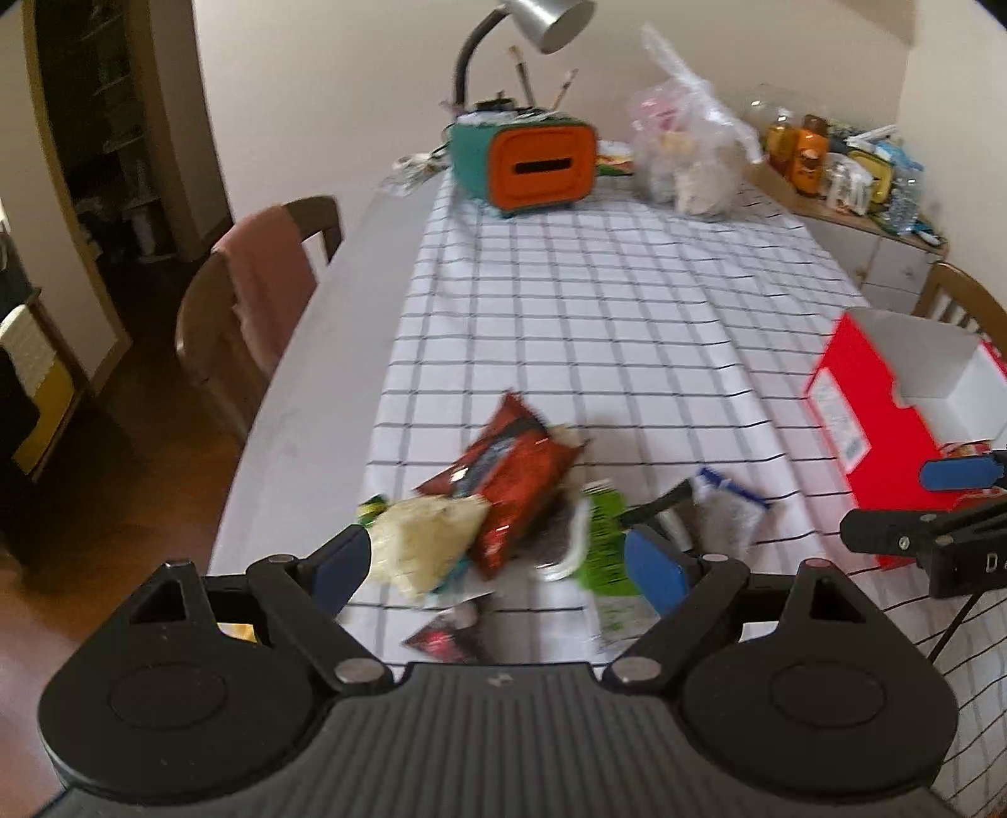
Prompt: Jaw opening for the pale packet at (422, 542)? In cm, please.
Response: Around 6.1 cm

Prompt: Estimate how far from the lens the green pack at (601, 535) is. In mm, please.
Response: Around 295 mm

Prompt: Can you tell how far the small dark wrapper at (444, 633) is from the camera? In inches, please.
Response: Around 9.2 in

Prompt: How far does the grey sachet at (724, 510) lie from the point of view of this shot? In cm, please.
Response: Around 30.5 cm

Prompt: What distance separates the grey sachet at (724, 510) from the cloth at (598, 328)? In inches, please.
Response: Around 9.5 in

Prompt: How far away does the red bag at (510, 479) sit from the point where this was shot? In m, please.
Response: Around 0.294 m

